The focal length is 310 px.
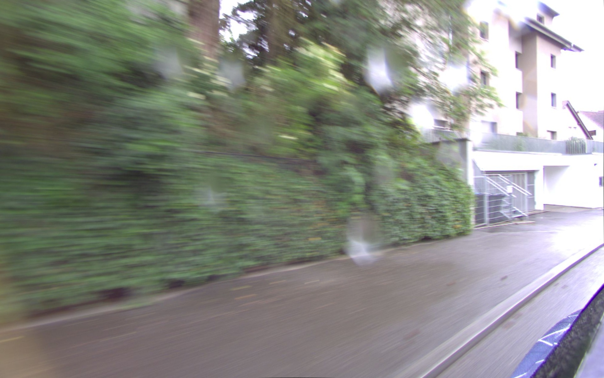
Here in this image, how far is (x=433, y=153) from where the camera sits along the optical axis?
9072mm

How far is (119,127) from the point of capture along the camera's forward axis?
3.45m

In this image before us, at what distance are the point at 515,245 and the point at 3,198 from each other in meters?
9.20

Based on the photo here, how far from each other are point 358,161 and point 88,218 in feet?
15.9

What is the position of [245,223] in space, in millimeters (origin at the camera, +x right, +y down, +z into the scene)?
(-753, 523, 4508)

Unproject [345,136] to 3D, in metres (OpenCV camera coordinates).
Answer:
(0.94, -0.93, 6.16)

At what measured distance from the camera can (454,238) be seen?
8.14m

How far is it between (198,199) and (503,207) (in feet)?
37.5

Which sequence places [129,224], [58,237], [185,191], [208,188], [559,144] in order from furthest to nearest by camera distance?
[559,144], [208,188], [185,191], [129,224], [58,237]

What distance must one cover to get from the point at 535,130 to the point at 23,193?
27845mm

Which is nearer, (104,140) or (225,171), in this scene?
(104,140)

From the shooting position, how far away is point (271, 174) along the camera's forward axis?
5.04 meters

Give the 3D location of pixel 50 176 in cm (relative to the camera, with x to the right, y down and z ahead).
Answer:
(-254, -9, 320)

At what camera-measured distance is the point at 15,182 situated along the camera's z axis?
119 inches

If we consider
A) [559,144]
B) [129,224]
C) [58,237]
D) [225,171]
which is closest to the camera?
[58,237]

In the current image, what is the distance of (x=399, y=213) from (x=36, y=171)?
6.24m

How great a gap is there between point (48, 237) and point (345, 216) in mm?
4480

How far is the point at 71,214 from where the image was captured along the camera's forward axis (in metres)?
3.24

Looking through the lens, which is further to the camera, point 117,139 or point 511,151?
point 511,151

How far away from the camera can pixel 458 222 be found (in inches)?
328

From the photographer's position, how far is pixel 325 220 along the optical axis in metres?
5.61

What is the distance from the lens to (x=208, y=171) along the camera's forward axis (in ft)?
14.4

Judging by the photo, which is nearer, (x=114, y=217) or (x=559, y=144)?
(x=114, y=217)
